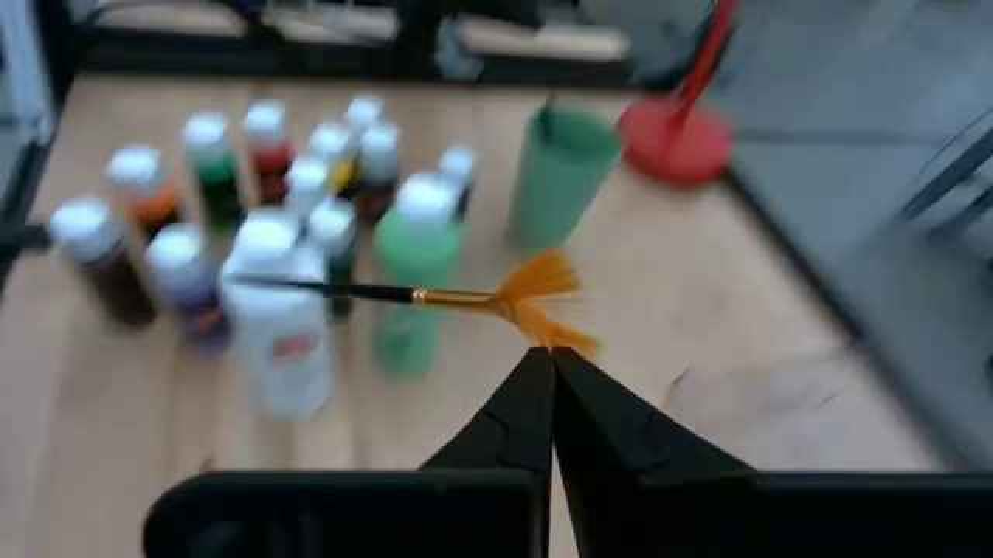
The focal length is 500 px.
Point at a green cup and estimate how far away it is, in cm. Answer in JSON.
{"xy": [543, 214], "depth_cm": 44.7}
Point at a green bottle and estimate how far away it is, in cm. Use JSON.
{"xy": [419, 231], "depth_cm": 27.9}
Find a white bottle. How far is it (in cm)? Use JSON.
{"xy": [276, 315], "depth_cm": 24.7}
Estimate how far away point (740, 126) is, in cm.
258.2
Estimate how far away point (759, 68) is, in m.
3.092
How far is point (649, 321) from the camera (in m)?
0.480
